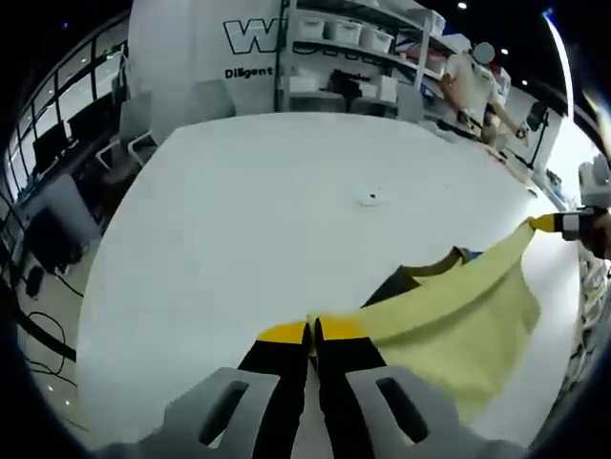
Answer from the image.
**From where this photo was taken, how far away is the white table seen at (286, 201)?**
about 299 millimetres

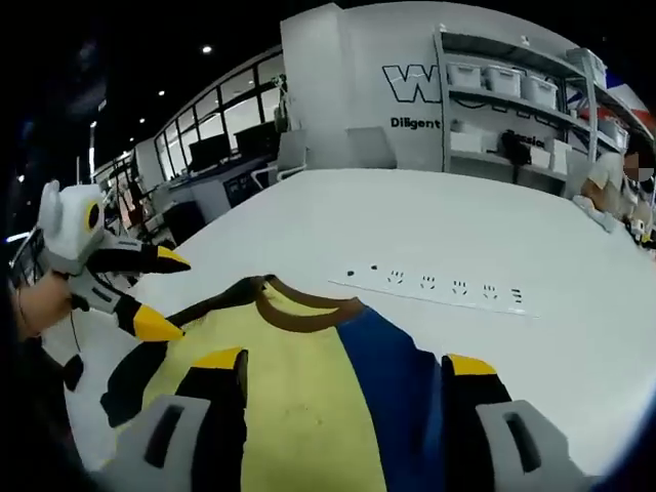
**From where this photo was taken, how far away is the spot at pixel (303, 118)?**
about 1967 millimetres

